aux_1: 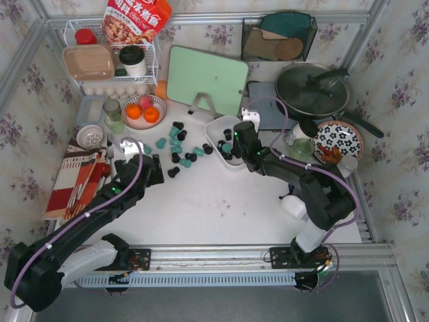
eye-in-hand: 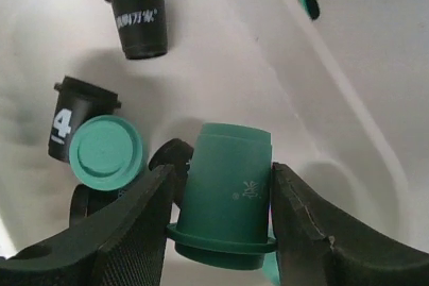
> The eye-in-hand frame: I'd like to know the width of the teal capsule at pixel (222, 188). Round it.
About 3 cm.
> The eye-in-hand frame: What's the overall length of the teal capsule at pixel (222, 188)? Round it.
About 5 cm.
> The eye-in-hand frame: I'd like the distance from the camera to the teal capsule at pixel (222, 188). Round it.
About 13 cm.
